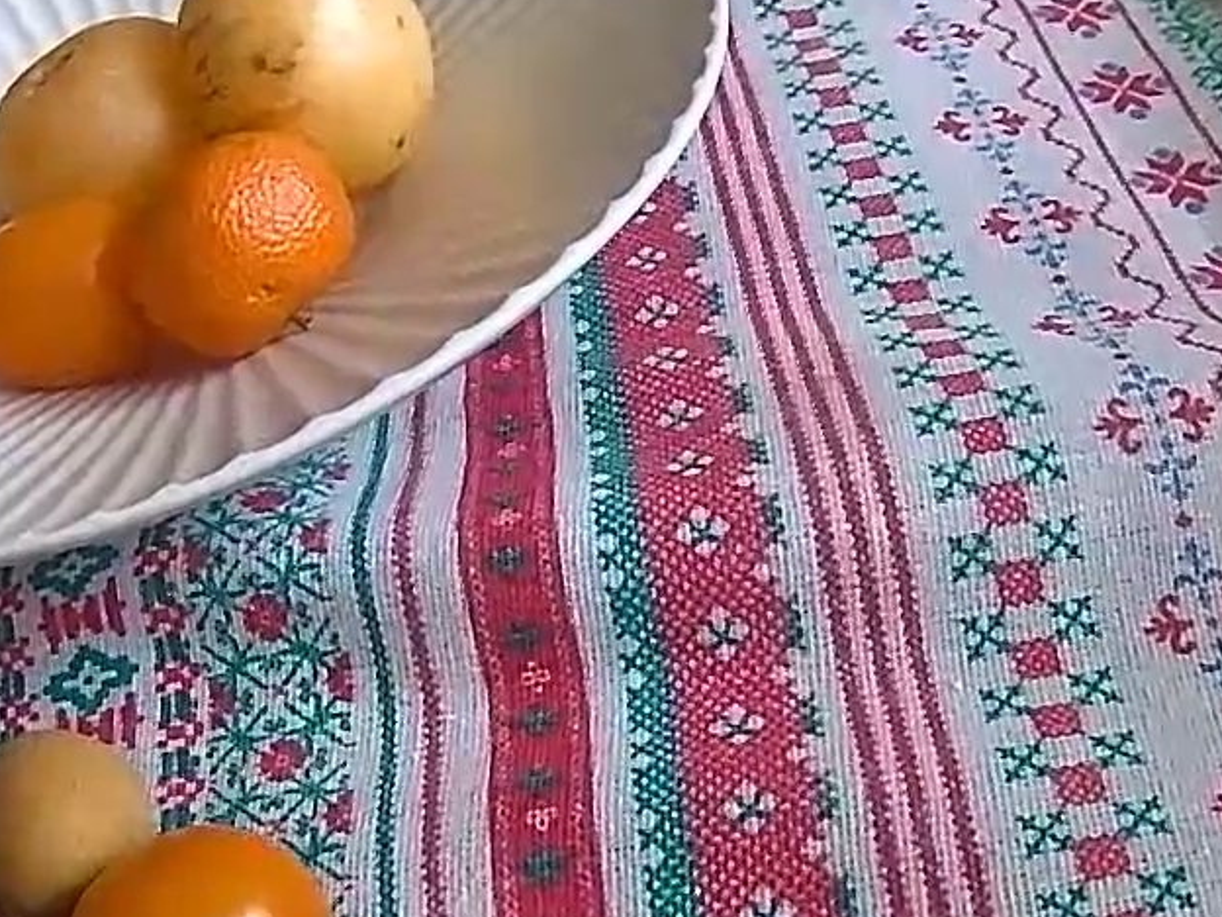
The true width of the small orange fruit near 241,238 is 3.9cm.
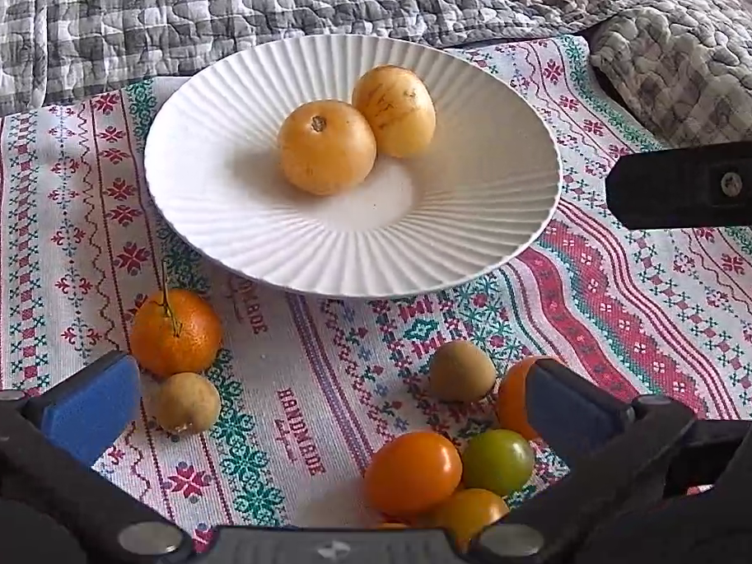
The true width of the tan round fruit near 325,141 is 5.0cm.
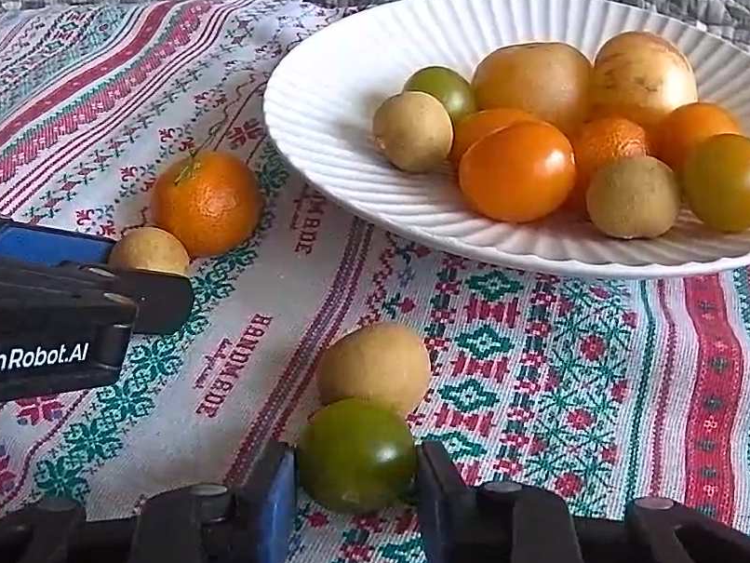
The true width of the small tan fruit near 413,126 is 2.7cm.
